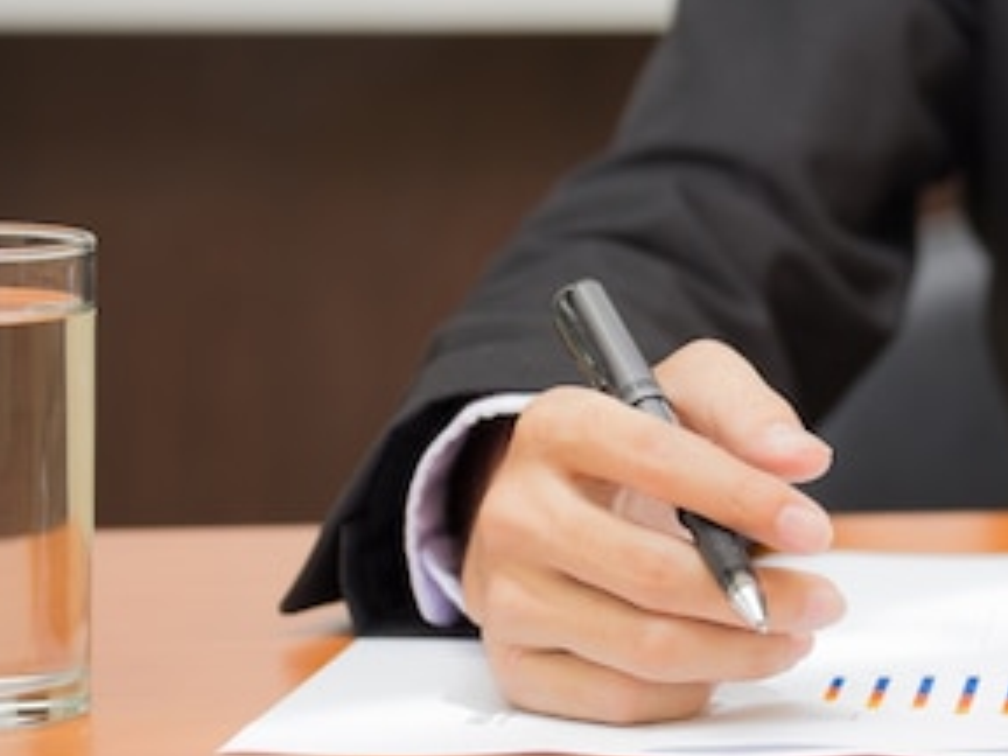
[request] Say whether the black pen is located less than 8.2 feet from the camera that shot this. Return a boolean.
[reply] True
[request] Say whether the spot at pixel (x=852, y=113) is located less than 4 feet from the camera that shot this. Return a boolean.
[reply] False
[request] Say whether the shirt cuff at (x=432, y=512) is located less than 2 feet from the camera that shot this. Return a boolean.
[reply] False
